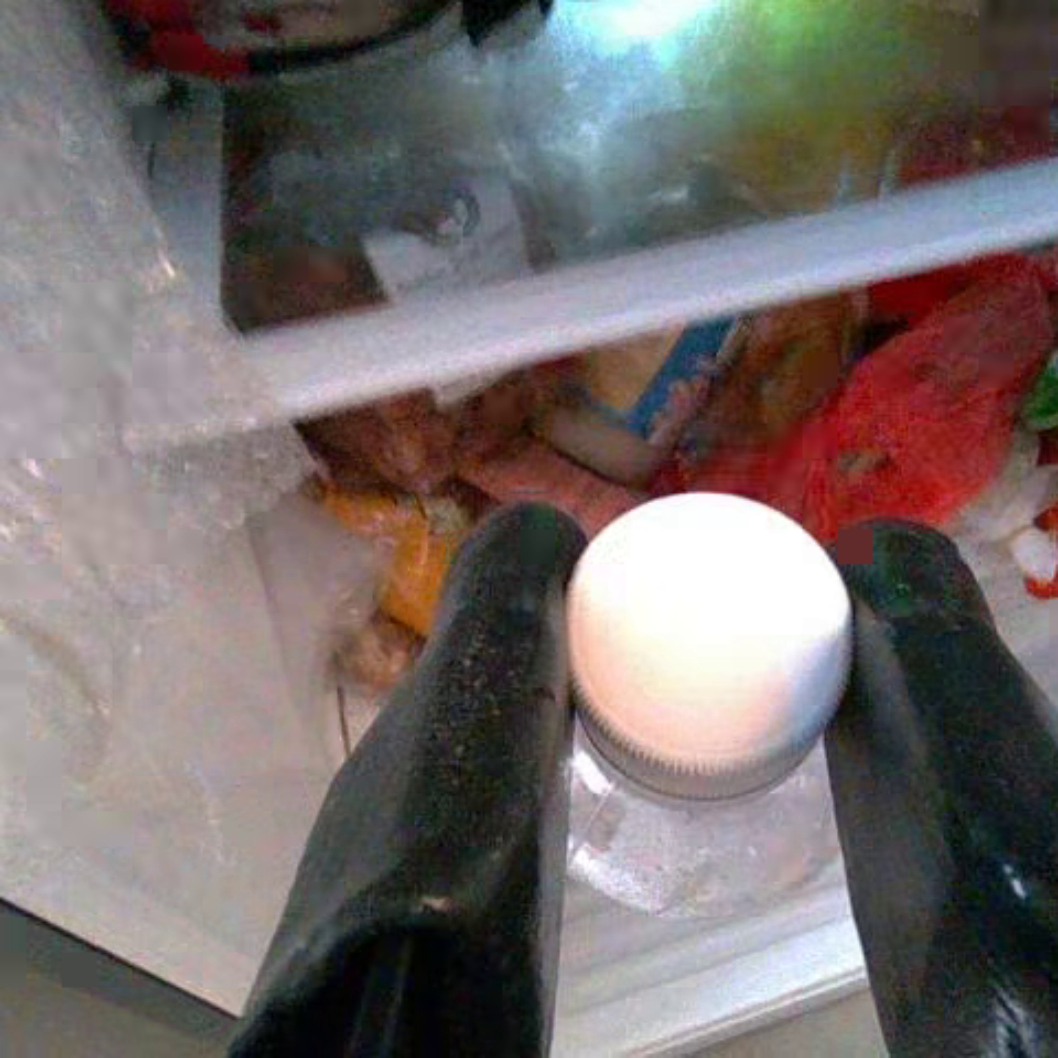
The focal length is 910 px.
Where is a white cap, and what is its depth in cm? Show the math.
Location: (706, 605)
Opposite edges: (708, 494), (708, 796)
Apparent span = 796 - 494 = 302 px
Actual span ~ 3.0 cm
Depth = focal length * actual span / apparent span = 910 * 3.0 / 302 = 9.0 cm
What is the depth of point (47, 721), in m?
0.191
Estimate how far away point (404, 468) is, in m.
0.390
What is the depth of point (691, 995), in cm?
60.3
